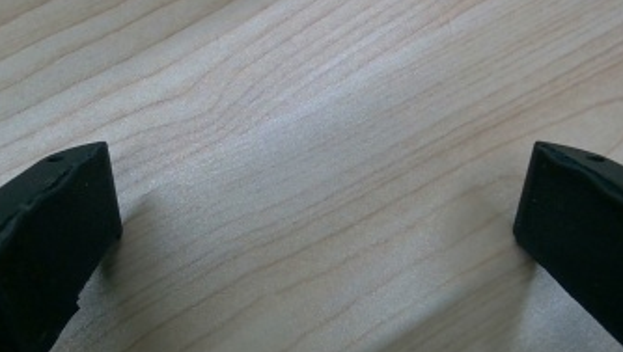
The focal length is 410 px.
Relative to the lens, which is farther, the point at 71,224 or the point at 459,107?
the point at 459,107

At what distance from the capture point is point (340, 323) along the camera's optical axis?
0.301 ft

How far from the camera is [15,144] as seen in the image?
0.101 m

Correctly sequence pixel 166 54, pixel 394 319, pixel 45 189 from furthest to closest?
1. pixel 166 54
2. pixel 394 319
3. pixel 45 189

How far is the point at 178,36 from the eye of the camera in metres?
0.115

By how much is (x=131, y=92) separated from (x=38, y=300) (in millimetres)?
65

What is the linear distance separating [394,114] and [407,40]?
26 millimetres

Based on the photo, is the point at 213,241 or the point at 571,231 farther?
the point at 213,241

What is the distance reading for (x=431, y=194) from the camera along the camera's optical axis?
0.341 feet

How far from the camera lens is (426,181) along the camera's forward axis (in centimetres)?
10.5

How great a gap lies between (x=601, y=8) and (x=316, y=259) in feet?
0.388

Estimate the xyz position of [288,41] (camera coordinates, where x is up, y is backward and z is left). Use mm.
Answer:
(39, -117, 7)

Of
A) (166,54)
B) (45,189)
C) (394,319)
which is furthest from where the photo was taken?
(166,54)

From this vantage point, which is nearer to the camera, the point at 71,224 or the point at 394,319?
the point at 71,224

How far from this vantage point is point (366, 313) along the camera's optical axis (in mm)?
93

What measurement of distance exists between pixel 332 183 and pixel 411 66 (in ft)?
0.140

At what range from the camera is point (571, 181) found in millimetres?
75

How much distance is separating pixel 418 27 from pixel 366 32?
0.63 inches

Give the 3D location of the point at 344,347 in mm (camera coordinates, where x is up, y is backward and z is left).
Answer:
(-38, -90, -7)

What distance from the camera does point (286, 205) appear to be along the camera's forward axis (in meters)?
0.100

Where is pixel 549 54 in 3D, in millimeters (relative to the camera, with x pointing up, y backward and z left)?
(36, -121, -70)

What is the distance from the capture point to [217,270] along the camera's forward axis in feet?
0.308

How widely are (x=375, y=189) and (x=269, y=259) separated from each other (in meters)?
0.032
